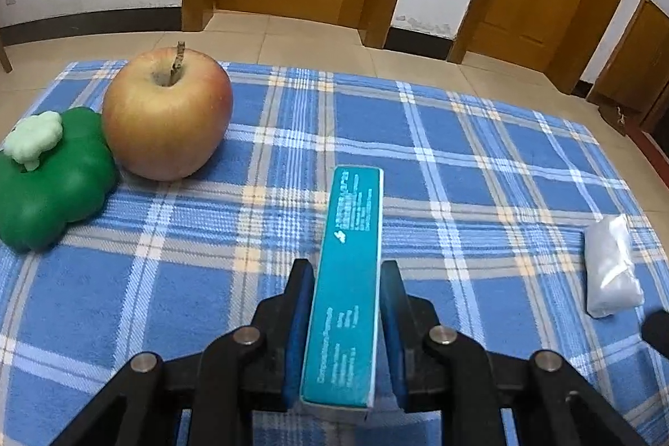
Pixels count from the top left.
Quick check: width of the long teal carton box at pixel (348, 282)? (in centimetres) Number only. 1.9
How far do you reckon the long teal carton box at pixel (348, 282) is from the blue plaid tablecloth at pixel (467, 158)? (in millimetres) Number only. 166
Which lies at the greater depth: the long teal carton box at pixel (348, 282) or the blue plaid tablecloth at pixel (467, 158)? blue plaid tablecloth
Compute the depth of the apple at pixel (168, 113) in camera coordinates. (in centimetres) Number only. 13.6
